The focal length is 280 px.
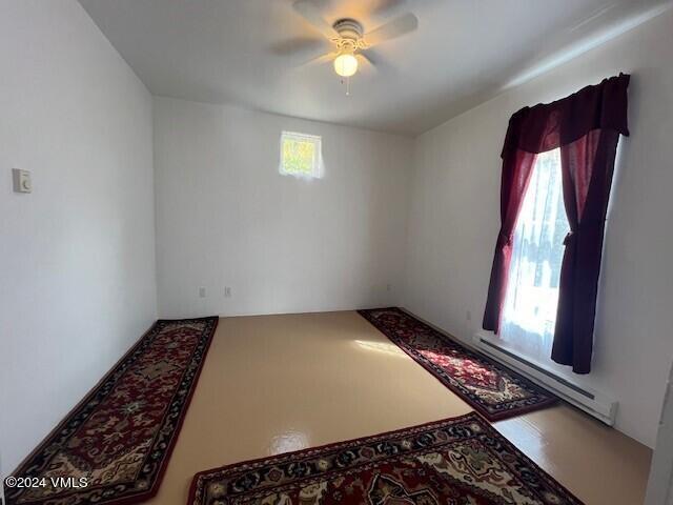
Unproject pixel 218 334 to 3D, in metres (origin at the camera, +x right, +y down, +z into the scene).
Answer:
(-1.27, 0.88, 3.06)

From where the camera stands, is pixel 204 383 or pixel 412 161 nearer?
pixel 204 383

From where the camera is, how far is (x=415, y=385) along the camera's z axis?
2.26 metres

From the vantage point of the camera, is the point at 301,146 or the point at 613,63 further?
the point at 301,146

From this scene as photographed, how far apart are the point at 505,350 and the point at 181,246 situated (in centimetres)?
356

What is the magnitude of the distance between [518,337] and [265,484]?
2242mm

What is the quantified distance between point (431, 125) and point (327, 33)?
7.15 ft

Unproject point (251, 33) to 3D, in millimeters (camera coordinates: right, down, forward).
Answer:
(-588, -1523, 1978)

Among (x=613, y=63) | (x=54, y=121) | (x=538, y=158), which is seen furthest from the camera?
(x=538, y=158)

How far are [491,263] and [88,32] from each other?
11.9ft

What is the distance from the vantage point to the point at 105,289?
2.14 metres

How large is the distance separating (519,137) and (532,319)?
60.9 inches

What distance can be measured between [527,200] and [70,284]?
338cm

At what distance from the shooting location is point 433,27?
186 centimetres

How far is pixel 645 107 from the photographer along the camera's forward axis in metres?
1.72

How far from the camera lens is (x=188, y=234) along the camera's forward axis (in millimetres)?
3336

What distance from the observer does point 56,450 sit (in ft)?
4.85

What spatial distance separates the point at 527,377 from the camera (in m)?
2.38

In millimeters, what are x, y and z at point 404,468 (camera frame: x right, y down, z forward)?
(347, 1105, 1456)

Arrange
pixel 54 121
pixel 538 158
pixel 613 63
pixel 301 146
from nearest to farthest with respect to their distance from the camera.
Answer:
pixel 54 121
pixel 613 63
pixel 538 158
pixel 301 146

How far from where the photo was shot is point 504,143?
2611mm

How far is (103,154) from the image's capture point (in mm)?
2107

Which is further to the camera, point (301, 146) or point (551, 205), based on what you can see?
point (301, 146)
